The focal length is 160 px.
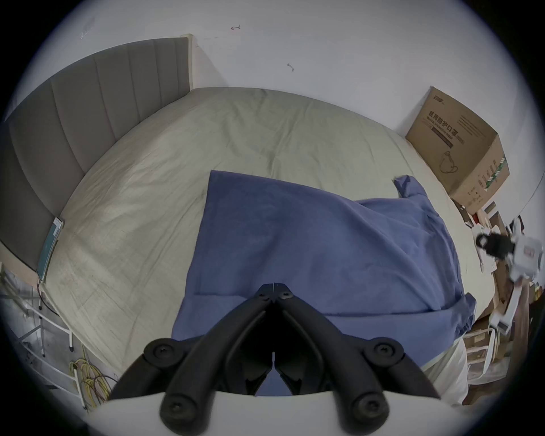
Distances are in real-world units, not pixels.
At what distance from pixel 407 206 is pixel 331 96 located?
0.827 m

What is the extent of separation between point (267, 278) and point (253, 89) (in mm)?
944

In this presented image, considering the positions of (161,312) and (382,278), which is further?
(382,278)

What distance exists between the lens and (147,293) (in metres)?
0.150

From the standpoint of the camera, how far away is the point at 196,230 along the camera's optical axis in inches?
8.33

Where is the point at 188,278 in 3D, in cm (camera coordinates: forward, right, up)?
(17.3, -10.4, -7.4)

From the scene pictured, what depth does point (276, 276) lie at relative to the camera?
0.192 metres

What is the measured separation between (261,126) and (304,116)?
222 millimetres

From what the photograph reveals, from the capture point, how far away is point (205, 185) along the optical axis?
26.1cm

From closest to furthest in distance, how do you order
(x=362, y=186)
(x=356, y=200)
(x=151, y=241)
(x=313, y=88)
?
(x=151, y=241)
(x=356, y=200)
(x=362, y=186)
(x=313, y=88)

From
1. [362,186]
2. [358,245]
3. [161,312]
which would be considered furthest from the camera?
[362,186]

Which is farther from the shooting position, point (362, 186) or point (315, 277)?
point (362, 186)

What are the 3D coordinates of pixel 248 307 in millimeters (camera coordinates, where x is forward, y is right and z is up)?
(79, -13, -48)

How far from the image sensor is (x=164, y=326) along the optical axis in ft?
0.438

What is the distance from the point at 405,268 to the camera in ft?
0.722

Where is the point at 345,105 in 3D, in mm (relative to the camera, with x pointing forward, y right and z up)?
(769, 451, 701)

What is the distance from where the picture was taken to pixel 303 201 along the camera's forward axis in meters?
0.260

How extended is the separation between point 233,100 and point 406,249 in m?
0.773

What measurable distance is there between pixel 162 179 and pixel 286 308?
30.6 cm

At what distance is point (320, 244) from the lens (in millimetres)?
227

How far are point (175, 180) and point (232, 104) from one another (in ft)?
1.490

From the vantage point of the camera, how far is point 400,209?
29.5 cm
